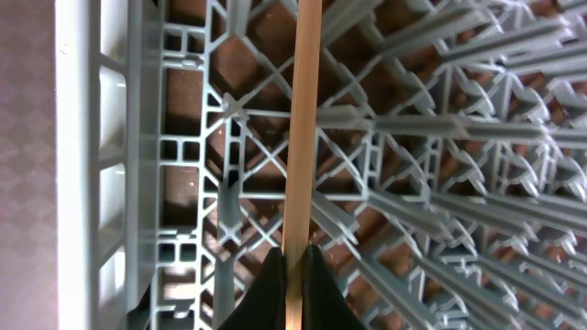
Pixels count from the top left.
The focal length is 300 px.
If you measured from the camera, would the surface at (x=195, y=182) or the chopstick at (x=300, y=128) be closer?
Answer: chopstick at (x=300, y=128)
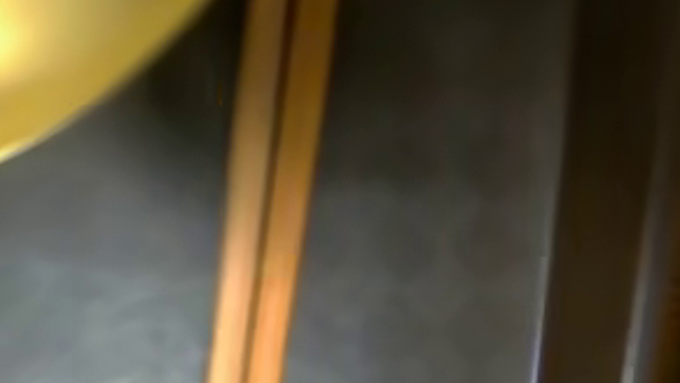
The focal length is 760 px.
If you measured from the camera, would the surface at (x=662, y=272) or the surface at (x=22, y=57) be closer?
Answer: surface at (x=22, y=57)
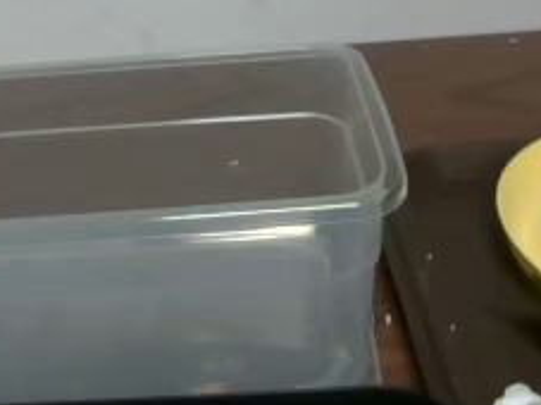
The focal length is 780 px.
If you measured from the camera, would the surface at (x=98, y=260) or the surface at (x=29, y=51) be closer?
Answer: surface at (x=98, y=260)
